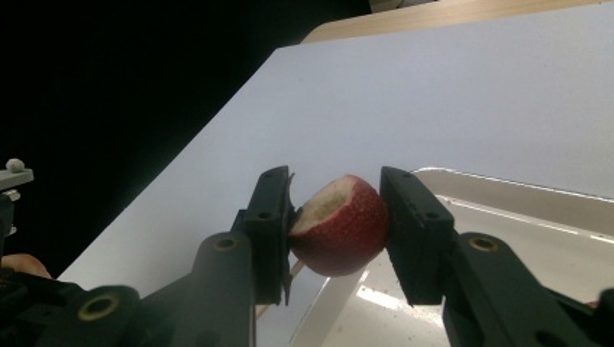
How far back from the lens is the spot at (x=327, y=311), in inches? It's about 6.9 inches away.
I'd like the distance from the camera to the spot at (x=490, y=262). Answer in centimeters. 6.3 centimeters.
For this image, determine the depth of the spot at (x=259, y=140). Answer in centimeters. Maybe 35.4 centimeters.
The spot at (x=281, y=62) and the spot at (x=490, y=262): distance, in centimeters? Straight line: 45.2 centimeters.
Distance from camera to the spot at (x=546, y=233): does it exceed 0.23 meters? no
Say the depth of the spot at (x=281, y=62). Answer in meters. Maybe 0.470 meters.
